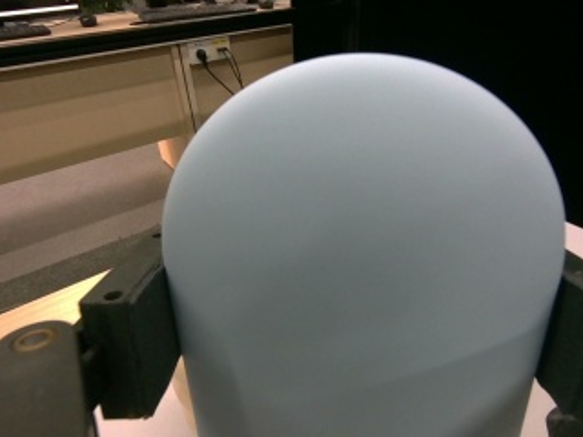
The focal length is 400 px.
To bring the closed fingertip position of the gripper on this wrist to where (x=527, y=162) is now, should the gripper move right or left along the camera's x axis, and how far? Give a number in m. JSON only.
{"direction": "right", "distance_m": 0.027}

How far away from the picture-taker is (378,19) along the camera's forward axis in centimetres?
120.4

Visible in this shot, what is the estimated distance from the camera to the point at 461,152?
65 mm

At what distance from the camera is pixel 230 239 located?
0.070m

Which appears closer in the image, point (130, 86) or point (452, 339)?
point (452, 339)

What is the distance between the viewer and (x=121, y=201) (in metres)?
1.909

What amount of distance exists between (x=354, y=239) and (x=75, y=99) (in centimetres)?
161.4

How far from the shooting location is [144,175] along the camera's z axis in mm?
2132

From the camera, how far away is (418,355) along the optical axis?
67 mm

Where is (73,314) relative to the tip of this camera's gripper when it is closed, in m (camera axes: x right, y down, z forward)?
(-0.233, 0.090, 0.291)

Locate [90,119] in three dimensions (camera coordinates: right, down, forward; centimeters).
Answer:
(-73.8, -36.5, 146.8)

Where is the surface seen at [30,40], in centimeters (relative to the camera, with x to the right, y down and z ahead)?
(-58.1, -39.6, 89.2)

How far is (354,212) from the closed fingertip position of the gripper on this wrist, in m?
0.048

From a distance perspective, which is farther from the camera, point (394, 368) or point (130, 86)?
point (130, 86)

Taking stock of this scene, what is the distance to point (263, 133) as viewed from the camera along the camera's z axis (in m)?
0.069

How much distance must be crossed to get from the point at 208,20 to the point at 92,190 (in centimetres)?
125.6

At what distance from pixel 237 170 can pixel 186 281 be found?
0.077ft

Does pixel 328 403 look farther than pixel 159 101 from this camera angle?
No

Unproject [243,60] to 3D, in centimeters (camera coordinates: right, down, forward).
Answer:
(-20.1, -66.2, 166.1)

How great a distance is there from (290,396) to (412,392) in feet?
0.071

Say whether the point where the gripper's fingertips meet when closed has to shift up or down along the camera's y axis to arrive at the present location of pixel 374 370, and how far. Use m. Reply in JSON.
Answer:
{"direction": "down", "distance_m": 0.020}

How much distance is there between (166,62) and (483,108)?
1634 mm

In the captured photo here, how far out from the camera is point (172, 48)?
148.9cm

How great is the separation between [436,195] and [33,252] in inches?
73.63

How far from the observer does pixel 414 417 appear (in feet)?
0.225
